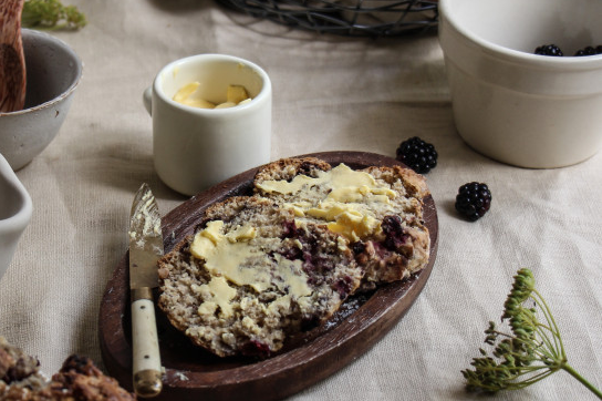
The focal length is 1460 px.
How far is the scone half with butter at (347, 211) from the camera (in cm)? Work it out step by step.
Opposite edges: (279, 160), (410, 275)
True size ~ 8.1 cm
Apparent size = sqrt((410 - 279)**2 + (275 - 160)**2) = 174 px
Distance from the camera = focal length * true size / apparent size = 1460 * 8.1 / 174 = 68.0 cm
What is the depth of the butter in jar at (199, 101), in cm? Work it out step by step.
Opposite edges: (174, 94), (250, 98)
True size ~ 4.0 cm
Apparent size = sqrt((250 - 174)**2 + (98 - 94)**2) = 76 px
Distance from the camera = focal length * true size / apparent size = 1460 * 4.0 / 76 = 76.8 cm
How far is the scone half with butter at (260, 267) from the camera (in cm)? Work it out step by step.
Opposite edges: (313, 220), (193, 344)
True size ~ 7.6 cm
Apparent size = sqrt((313 - 193)**2 + (344 - 220)**2) = 173 px
Distance from the camera = focal length * true size / apparent size = 1460 * 7.6 / 173 = 64.1 cm
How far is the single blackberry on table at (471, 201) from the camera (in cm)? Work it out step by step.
Opposite edges: (472, 181), (472, 222)
True size ~ 2.0 cm
Apparent size = 222 - 181 = 41 px
Distance from the camera = focal length * true size / apparent size = 1460 * 2.0 / 41 = 71.2 cm
